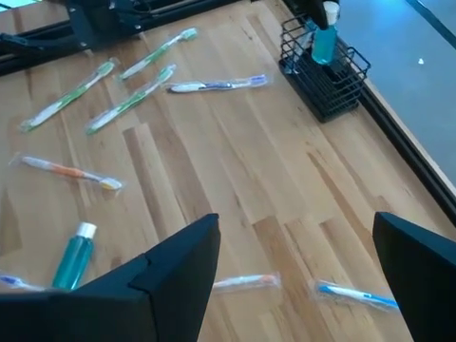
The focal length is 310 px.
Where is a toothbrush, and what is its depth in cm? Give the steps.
Position in the image: (31, 123)
Edge pixels: (22, 130), (115, 62)
Size in the image = √((115 − 22)² + (130 − 62)²) = 115 px
True size ≈ 20.1 cm
Distance = focal length × true size / size in the image = 310 × 20.1 / 115 = 54.2 cm
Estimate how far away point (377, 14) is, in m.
1.947
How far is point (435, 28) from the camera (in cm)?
189.0
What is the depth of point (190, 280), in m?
0.077
